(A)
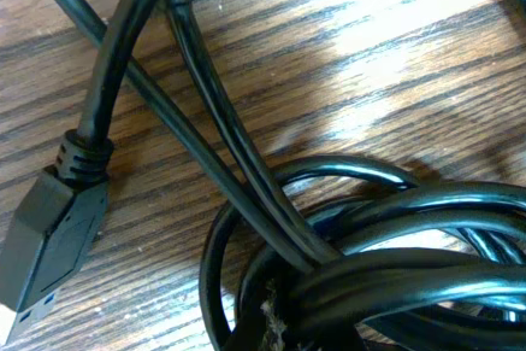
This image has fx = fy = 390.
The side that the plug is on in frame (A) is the left.
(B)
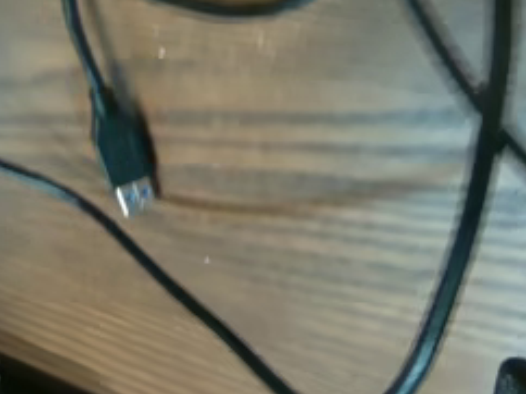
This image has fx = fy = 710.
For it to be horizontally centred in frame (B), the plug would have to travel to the right.
